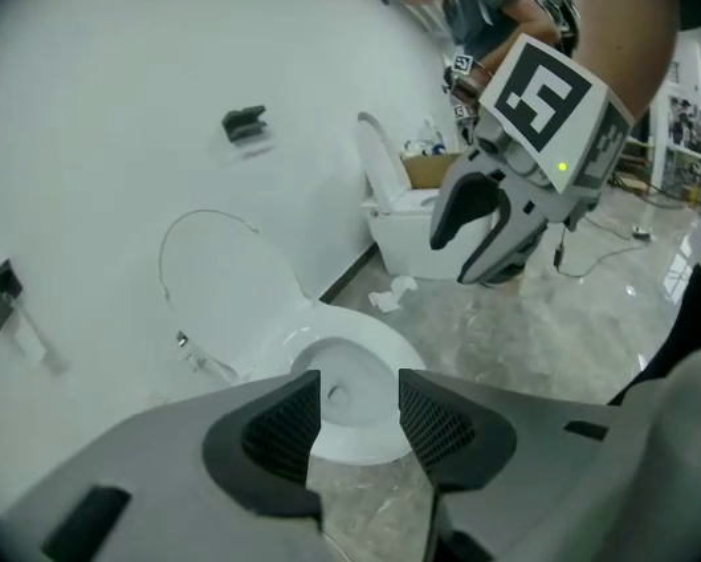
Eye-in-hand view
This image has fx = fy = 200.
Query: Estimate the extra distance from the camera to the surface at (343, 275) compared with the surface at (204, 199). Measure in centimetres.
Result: approx. 70.7 cm
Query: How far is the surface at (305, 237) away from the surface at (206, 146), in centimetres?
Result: approx. 65.8 cm
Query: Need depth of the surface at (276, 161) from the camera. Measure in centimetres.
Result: approx. 86.8 cm
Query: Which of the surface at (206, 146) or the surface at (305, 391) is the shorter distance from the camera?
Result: the surface at (305, 391)
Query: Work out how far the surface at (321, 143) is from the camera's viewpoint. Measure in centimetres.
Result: approx. 103.9 cm
